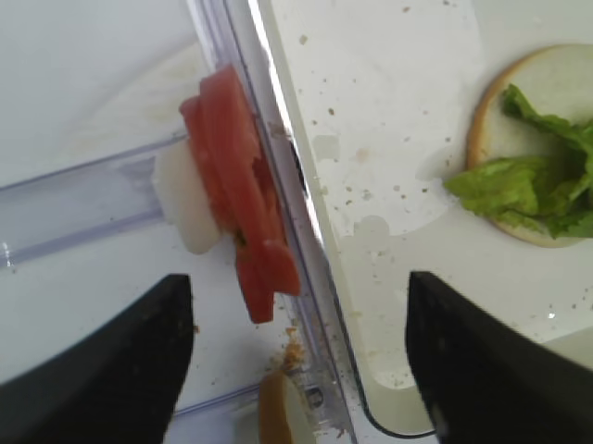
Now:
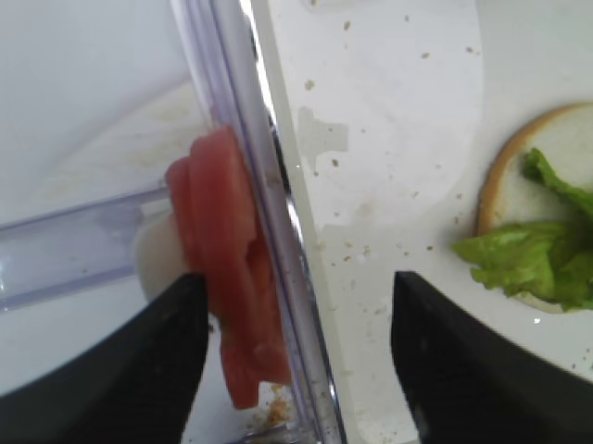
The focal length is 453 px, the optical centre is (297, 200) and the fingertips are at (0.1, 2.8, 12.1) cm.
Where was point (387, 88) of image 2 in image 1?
[374, 41]
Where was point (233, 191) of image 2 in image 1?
[238, 111]
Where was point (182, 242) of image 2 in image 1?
[196, 161]
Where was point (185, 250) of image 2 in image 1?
[199, 167]
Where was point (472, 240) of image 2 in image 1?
[461, 175]
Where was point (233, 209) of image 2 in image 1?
[240, 123]
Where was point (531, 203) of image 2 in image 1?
[515, 140]
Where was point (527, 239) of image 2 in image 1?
[511, 167]
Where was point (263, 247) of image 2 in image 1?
[270, 180]
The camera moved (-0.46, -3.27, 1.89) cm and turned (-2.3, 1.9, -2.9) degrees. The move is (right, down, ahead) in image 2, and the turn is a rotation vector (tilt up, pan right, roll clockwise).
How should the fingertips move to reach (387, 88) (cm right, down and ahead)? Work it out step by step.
In image 1: (374, 41)
Lens distortion: small
With the camera's turn undone = (374, 41) rotated by (2.3, -1.9, 2.9) degrees = (368, 25)
Disparity in y = 25 - 88 = -63 px
Pixels from centre = 25 - 200 = -175 px
Depth = (focal length * move down - pixels from centre * move ahead) / disparity = (453 * (-3.27) - (-175) * 1.89) / (-63) = (-1481.31 - (-330.75)) / (-63) = -1150.56 / (-63) = 18.3 cm
Right of the camera = (x - centre x) * depth / focal length = (387 - 297) * 18.3 / 453 = 3.6 cm
Down from the camera = (y - centre y) * depth / focal length = (88 - 200) * 18.3 / 453 = -4.5 cm
Offset = (right, down, depth) - fingertips = (3.6, -4.5, 18.3) - (0.1, 2.8, 12.1) = (3.5, -7.3, 6.2) cm
Would closing now pinch that exact spot? no
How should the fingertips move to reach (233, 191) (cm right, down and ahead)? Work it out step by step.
In image 1: (238, 111)
Lens distortion: small
With the camera's turn undone = (238, 111) rotated by (2.3, -1.9, 2.9) degrees = (227, 88)
Disparity in y = 88 - 191 = -103 px
Pixels from centre = 88 - 200 = -112 px
Depth = (focal length * move down - pixels from centre * move ahead) / disparity = (453 * (-3.27) - (-112) * 1.89) / (-103) = (-1481.31 - (-211.68)) / (-103) = -1269.63 / (-103) = 12.3 cm
Right of the camera = (x - centre x) * depth / focal length = (233 - 297) * 12.3 / 453 = -1.7 cm
Down from the camera = (y - centre y) * depth / focal length = (191 - 200) * 12.3 / 453 = -0.2 cm
Offset = (right, down, depth) - fingertips = (-1.7, -0.2, 12.3) - (0.1, 2.8, 12.1) = (-1.8, -3.0, 0.2) cm
Would closing now pinch that exact spot? no
